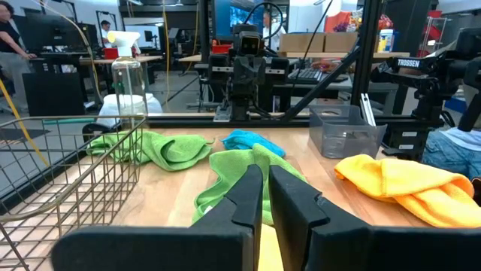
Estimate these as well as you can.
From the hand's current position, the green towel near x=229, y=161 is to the left.
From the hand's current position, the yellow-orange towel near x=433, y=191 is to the right.
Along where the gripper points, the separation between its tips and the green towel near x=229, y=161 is 27.8 cm.
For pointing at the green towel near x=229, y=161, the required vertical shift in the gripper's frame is down.
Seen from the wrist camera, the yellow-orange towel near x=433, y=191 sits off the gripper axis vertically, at 13.7 cm down.
